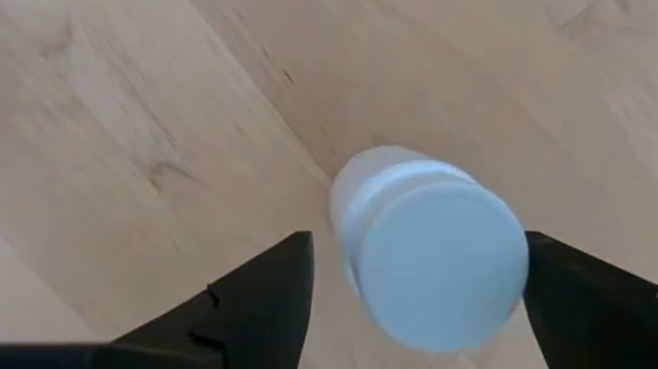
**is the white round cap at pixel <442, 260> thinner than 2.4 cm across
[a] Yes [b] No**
b

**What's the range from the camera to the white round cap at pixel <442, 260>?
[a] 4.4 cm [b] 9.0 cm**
b

